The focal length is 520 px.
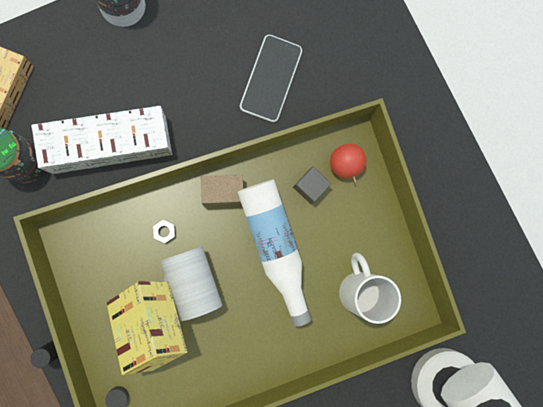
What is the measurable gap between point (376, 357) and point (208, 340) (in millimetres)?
274

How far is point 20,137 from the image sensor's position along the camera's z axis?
75.8 cm

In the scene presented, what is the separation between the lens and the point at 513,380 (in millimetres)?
905

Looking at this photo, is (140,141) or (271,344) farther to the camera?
(271,344)

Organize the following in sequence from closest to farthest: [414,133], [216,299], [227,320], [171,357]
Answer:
[171,357]
[216,299]
[227,320]
[414,133]

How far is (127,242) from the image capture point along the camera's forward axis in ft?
2.812

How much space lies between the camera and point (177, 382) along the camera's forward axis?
2.782ft

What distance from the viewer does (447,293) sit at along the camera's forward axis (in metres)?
0.831

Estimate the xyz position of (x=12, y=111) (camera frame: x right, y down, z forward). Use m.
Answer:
(-0.425, -0.150, 0.854)

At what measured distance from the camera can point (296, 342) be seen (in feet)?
2.859

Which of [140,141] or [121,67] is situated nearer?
[140,141]

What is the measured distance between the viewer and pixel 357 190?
0.901 meters

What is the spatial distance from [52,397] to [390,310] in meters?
1.079

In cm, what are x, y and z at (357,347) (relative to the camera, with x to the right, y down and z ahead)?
(14.6, 24.5, 88.0)

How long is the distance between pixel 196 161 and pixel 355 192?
0.926 ft

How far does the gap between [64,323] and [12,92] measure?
376 millimetres

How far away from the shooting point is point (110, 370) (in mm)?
839
